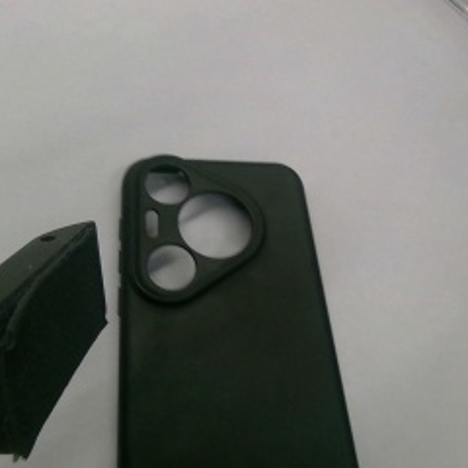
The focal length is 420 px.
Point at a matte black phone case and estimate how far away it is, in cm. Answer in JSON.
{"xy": [233, 402], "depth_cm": 13.9}
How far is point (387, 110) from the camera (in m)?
0.237
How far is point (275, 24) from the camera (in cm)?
25.1
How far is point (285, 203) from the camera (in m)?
0.183
